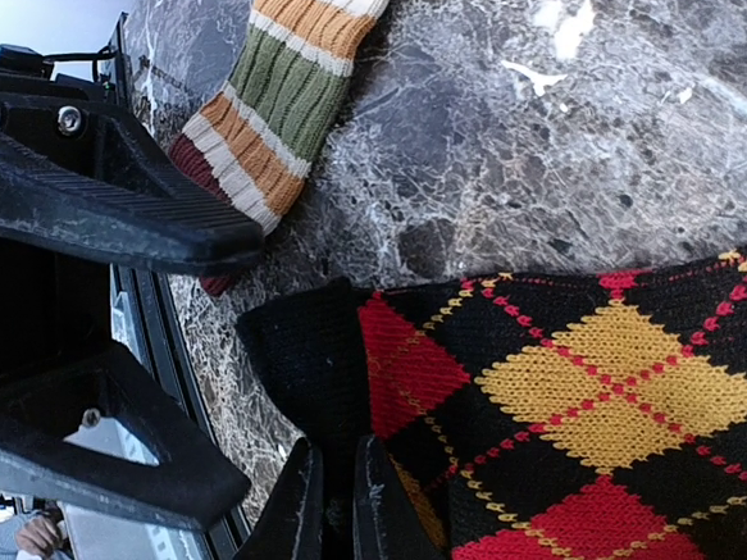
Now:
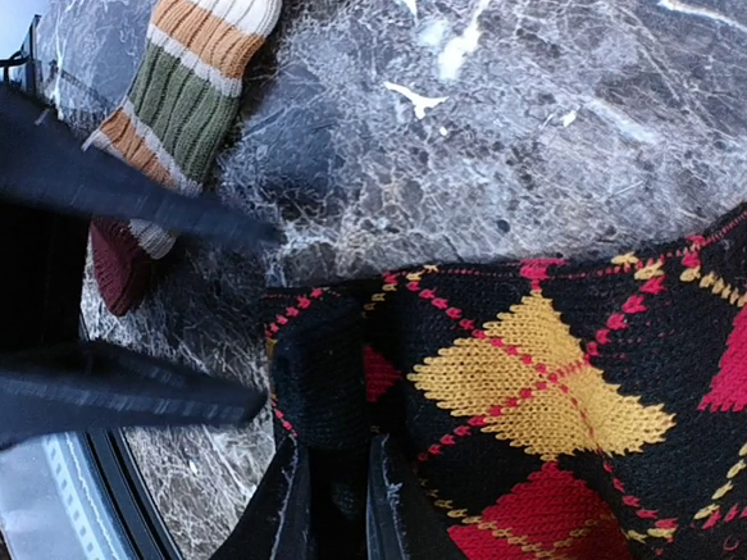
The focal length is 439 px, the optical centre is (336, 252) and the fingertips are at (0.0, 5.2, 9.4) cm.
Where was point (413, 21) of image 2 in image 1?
[526, 2]
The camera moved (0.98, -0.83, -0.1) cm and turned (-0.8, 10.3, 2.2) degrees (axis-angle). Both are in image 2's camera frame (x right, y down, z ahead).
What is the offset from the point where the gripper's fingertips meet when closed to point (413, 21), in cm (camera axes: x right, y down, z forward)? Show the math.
Same point in image 1: (526, 2)
Lens distortion: too large to triangulate
Depth by eye ≈ 10.1 cm
Right of the camera ≈ 2.0 cm
Down from the camera ≈ -5.9 cm
From the fingertips = (right, down, depth) - fingertips = (2.0, -5.9, 10.1) - (0.0, 5.2, 9.4) = (2.0, -11.1, 0.7) cm
Is that point where the fingertips would close? no
